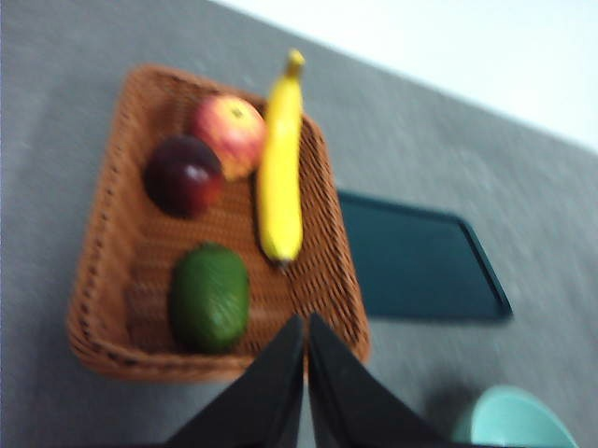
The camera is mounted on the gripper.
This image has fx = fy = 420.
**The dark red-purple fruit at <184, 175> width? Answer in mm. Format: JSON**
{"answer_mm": 59}

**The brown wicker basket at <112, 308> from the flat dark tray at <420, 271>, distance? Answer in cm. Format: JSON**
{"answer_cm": 32.9}

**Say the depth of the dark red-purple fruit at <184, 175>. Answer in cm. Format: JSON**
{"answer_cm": 32.6}

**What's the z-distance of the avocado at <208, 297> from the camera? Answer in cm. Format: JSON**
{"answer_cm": 27.4}

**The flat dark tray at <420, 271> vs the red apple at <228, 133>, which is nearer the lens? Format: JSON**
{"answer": "red apple"}

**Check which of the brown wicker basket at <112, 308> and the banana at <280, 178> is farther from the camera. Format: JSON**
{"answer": "banana"}

